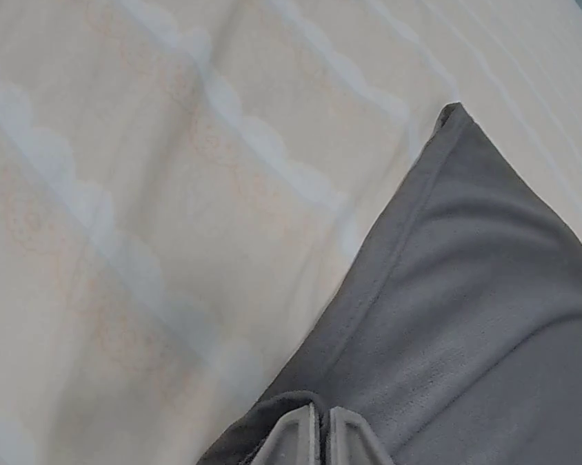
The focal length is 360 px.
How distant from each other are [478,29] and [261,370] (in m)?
0.371

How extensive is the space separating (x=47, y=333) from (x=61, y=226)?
3.6cm

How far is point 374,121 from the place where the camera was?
192 mm

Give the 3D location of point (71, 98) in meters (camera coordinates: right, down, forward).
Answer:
(-0.088, -0.053, 0.127)

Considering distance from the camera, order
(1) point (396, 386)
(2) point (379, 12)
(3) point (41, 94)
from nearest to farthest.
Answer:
(3) point (41, 94), (1) point (396, 386), (2) point (379, 12)

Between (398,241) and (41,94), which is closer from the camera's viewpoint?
(41,94)

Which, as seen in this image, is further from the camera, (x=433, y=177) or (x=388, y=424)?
(x=433, y=177)

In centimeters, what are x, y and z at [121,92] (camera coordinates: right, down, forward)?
(-7.0, -5.7, 13.6)

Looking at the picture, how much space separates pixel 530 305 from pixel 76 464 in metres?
0.249

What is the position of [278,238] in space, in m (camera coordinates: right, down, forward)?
(-0.005, 0.003, 0.149)

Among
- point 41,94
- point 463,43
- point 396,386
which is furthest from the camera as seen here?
point 463,43

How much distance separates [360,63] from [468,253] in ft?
0.427

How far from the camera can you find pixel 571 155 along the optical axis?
317 mm

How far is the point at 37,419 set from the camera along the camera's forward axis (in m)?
0.095

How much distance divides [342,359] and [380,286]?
0.037 meters

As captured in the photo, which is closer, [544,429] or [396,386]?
[396,386]

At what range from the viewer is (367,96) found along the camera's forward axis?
19.6 cm

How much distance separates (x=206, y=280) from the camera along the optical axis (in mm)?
132

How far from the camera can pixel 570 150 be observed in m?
0.321

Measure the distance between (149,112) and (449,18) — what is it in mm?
289

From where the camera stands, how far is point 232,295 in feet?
0.441

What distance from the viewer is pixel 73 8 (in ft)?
0.449

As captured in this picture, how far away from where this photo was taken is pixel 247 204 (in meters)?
0.148
